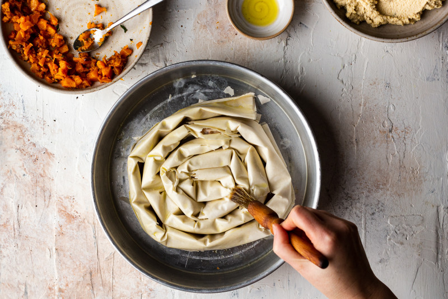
Question: For a two-finger grasp, how wide is the round metal pie pan? Use centimetres.
Answer: 29.8 centimeters

Question: For a two-finger grasp, how wide is the pastry brush? Use centimetres.
Answer: 1.8 centimeters

Question: For a two-finger grasp, how wide is the coiled filo pastry? Use centimetres.
Answer: 21.5 centimeters

Question: How far away does the pastry brush sit from the point where this was shot? Use centimetres.
Answer: 45.6 centimeters

Question: Longest side of the pastry brush — how long? Use centimetres.
Answer: 12.7 centimeters

